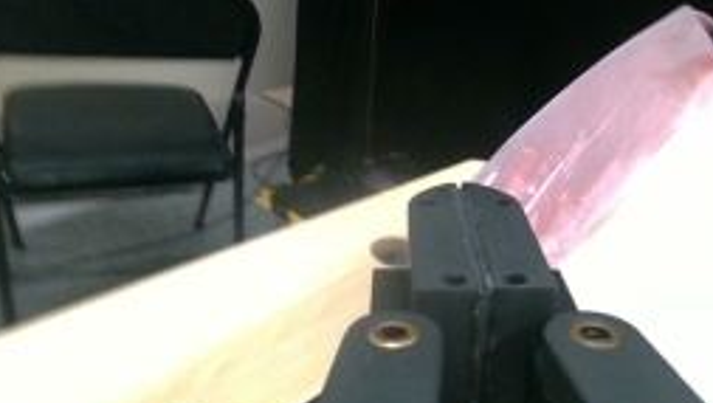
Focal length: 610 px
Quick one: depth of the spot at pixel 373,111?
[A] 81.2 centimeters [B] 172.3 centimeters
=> B
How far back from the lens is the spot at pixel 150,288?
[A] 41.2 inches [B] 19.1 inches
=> B
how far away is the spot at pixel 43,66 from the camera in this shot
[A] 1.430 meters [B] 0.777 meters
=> A
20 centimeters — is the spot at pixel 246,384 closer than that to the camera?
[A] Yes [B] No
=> B
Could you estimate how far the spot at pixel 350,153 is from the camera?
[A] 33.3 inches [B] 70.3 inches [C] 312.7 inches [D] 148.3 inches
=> B
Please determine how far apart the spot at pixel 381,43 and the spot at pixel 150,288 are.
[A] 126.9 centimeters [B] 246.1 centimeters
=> A
